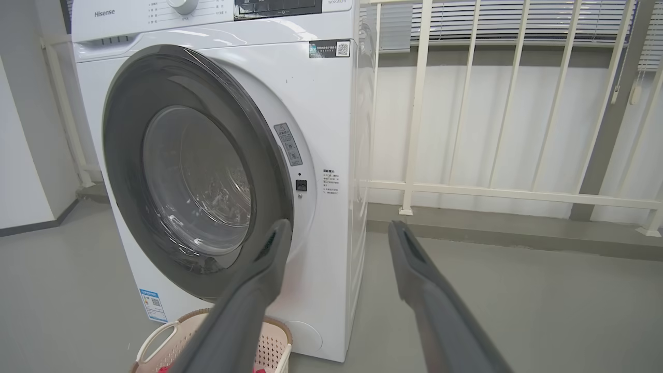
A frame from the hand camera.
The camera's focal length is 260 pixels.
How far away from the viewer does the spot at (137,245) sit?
640 mm

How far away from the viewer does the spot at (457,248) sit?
1173 mm

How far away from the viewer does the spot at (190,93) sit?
421 mm

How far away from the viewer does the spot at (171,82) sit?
425 mm

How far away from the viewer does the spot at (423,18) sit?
1061 mm

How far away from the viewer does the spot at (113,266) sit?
1050 mm

